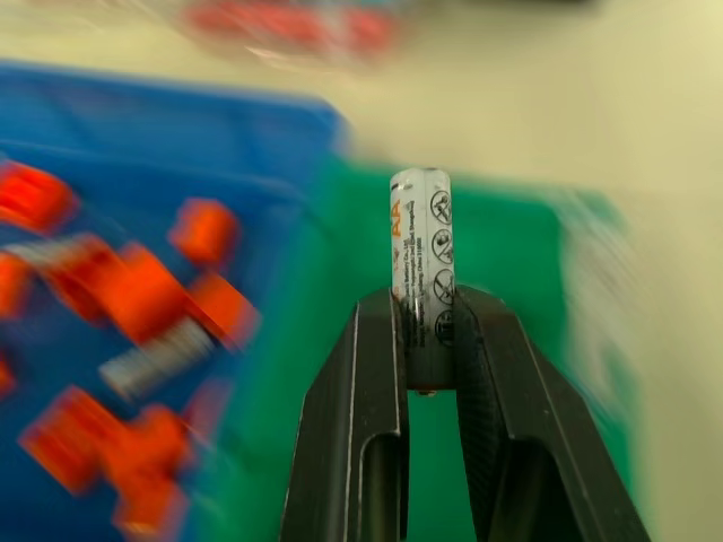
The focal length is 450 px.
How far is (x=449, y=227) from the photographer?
0.311 feet

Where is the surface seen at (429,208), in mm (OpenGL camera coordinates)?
(16, 13, -95)

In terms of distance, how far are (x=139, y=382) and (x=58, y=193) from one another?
137 mm

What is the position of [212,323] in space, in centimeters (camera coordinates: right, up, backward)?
(-6.9, -2.5, -21.5)

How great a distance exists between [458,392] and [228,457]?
3.39 inches

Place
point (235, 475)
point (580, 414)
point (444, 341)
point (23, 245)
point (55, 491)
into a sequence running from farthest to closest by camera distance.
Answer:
1. point (23, 245)
2. point (55, 491)
3. point (235, 475)
4. point (444, 341)
5. point (580, 414)

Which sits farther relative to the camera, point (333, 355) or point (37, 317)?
point (37, 317)

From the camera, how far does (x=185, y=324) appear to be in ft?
0.717

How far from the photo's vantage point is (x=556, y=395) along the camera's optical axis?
2.42 inches

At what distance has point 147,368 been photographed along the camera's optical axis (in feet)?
0.678

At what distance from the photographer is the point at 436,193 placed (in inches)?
3.82

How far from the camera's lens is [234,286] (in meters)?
0.229

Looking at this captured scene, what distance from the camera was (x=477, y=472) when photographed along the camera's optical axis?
0.221ft

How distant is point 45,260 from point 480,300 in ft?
0.782

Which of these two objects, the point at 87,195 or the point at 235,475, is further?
the point at 87,195

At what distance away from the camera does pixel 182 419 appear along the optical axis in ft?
0.635

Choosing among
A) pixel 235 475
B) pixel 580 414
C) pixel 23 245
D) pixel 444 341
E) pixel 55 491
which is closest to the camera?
pixel 580 414

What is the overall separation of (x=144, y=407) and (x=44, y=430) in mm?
41

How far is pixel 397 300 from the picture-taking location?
0.290 feet

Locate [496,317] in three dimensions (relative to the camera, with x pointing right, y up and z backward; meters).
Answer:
(0.023, -0.008, -0.074)

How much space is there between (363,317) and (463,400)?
0.074ft

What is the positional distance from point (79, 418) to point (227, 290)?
8.4 cm

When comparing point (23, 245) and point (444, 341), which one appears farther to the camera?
point (23, 245)
